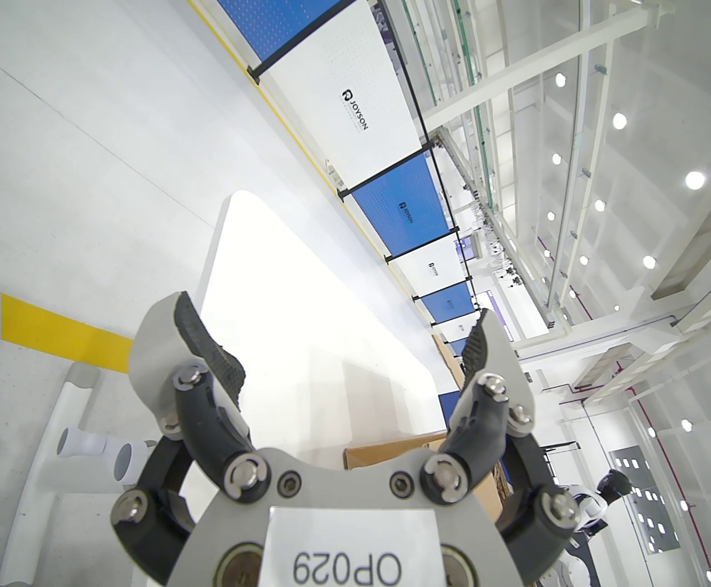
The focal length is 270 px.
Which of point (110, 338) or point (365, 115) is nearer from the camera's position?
point (110, 338)

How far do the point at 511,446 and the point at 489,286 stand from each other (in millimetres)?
7144

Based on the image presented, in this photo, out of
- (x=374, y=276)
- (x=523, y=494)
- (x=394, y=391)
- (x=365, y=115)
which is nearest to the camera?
(x=523, y=494)

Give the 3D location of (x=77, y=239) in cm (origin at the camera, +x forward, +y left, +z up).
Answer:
(69.9, 75.1, 17.0)

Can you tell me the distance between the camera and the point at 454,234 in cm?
374.4

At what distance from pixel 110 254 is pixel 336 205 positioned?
2331 mm

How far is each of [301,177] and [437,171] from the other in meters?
1.591

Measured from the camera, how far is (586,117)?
341.9 centimetres

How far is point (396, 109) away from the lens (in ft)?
7.792

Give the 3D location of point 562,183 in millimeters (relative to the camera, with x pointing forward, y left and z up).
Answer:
(4652, -3984, 2137)

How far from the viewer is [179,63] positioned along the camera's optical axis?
4.328ft

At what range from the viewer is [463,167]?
6.331 m

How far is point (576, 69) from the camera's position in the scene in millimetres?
3114

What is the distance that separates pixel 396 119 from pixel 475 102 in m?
0.961

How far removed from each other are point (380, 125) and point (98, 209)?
8.077 feet

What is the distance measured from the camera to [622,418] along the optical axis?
6.354 meters

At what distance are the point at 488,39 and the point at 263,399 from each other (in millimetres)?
6429

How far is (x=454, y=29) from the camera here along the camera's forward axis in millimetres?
4155

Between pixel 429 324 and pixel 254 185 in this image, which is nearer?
pixel 254 185

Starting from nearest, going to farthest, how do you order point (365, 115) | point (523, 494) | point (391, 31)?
point (523, 494)
point (391, 31)
point (365, 115)

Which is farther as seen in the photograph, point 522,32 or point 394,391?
point 522,32

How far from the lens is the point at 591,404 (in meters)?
6.855

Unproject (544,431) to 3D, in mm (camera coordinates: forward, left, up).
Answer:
(7084, -5530, -3641)
